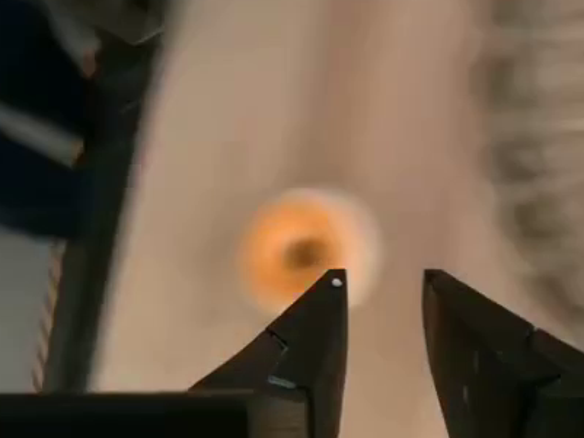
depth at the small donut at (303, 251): 6.8 inches
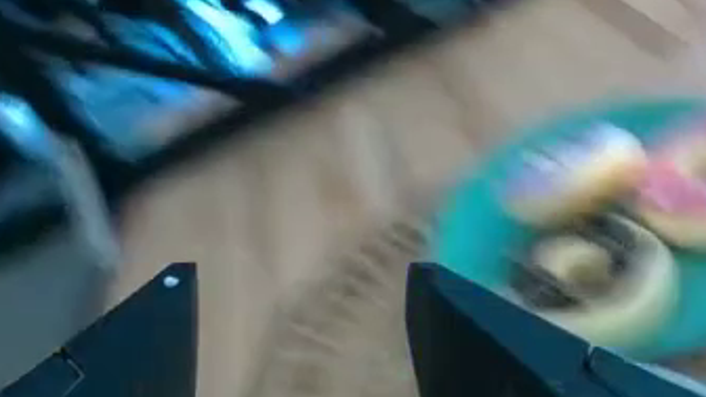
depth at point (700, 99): 19.4 inches
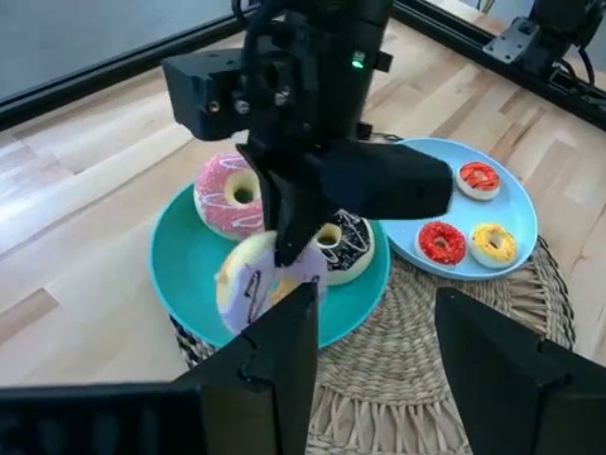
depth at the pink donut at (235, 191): 13.9 inches
